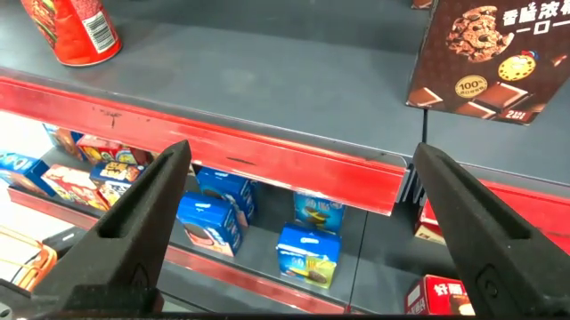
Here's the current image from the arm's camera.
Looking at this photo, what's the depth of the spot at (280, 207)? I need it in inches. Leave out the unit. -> 24.5
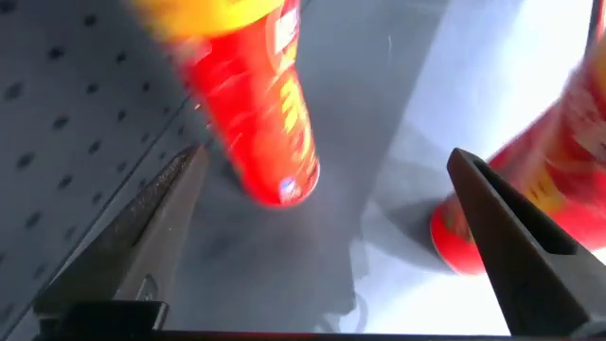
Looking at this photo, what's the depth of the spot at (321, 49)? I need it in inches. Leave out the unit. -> 13.2
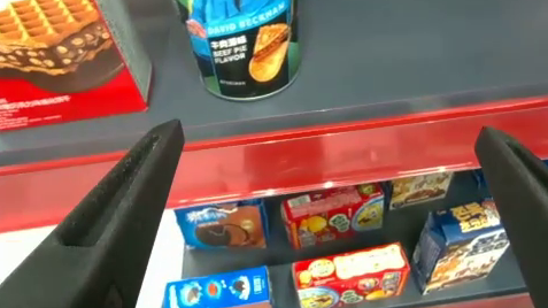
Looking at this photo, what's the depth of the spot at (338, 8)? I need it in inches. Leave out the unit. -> 11.4
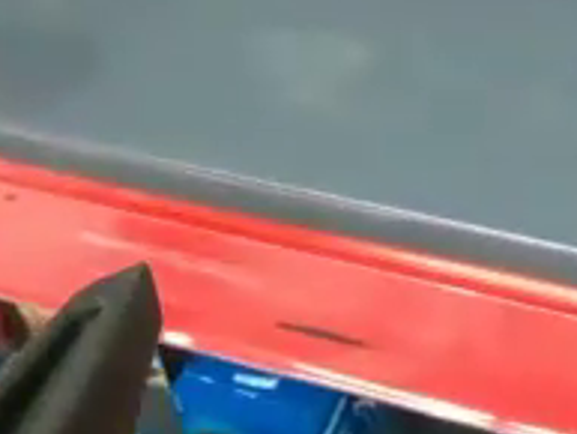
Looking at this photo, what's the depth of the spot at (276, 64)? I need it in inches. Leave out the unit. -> 11.4
